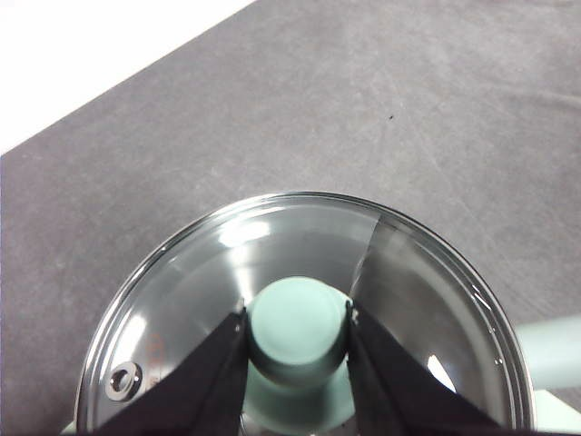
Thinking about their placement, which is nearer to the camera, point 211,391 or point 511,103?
point 211,391

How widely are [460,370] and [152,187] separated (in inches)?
12.75

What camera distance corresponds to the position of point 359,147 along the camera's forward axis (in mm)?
415

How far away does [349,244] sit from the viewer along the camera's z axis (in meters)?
0.186

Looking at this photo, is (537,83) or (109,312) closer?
(109,312)

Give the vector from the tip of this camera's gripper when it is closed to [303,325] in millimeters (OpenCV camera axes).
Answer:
(1, 0, -9)

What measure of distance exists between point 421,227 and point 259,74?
0.370 meters

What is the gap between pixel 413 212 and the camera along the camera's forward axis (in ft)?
1.199

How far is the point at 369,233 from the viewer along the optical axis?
0.609ft

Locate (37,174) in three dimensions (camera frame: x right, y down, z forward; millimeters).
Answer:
(-258, -43, 412)

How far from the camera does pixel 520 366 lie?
5.78 inches

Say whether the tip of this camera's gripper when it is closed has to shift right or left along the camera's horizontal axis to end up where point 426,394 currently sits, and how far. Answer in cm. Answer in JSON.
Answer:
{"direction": "right", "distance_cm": 2.2}

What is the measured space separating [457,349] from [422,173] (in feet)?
0.846

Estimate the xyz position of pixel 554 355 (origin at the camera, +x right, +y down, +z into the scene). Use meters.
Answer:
(0.109, 0.058, 0.175)

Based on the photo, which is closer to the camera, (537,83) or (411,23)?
(537,83)

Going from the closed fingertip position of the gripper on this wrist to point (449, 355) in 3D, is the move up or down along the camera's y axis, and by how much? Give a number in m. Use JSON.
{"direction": "down", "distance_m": 0.023}

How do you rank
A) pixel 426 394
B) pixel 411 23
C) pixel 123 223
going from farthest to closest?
pixel 411 23 → pixel 123 223 → pixel 426 394

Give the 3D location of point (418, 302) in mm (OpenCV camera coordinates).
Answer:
(50, 35, 170)

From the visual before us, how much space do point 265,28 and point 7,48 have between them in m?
0.295

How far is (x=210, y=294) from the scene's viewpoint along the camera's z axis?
17.7cm

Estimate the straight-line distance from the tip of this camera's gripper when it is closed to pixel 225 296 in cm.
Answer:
6.4

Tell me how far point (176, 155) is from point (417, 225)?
0.989ft

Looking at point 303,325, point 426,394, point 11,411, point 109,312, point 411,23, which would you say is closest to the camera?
point 426,394

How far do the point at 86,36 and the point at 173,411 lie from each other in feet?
1.568

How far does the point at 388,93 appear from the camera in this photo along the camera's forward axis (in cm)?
46.1

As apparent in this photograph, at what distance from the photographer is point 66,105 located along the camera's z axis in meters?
0.461

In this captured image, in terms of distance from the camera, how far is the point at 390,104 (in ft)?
1.476
